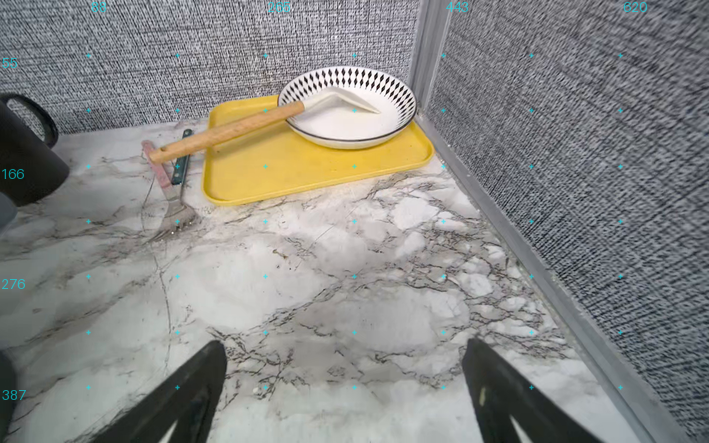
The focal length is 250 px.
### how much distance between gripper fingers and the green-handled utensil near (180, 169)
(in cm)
33.4 centimeters

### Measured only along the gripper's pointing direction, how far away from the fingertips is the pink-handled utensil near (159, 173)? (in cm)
24.5 centimeters

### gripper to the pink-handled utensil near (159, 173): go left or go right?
left

